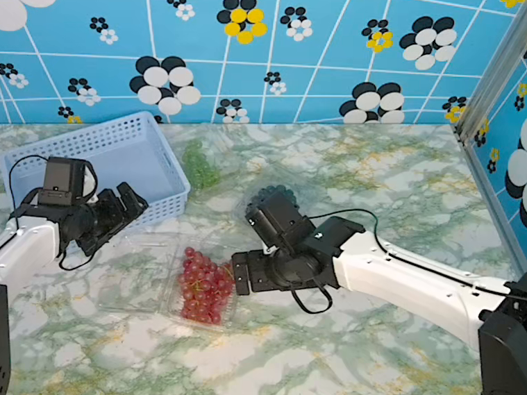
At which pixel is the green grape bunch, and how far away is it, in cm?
(198, 169), 112.6 cm
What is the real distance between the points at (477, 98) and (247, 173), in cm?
56.0
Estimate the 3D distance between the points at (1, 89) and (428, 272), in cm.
99.5
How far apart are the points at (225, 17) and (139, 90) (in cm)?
27.2
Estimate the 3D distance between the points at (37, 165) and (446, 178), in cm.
90.7
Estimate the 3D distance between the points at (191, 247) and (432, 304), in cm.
50.2
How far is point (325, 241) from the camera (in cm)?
63.1
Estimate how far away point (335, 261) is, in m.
0.607
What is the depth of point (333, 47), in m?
1.100
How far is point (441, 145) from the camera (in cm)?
120.0
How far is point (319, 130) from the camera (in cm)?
122.8
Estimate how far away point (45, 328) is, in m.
0.922
